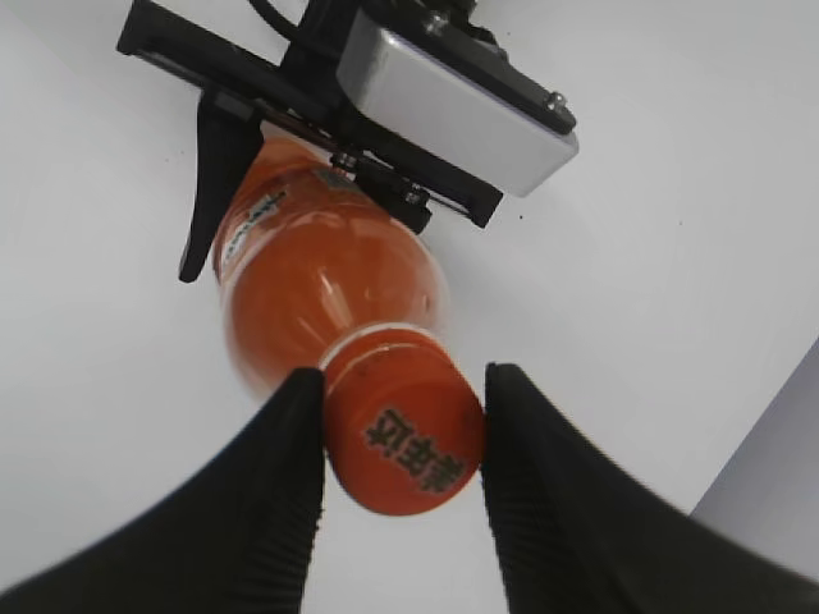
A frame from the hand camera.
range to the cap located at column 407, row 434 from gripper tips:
11 mm.
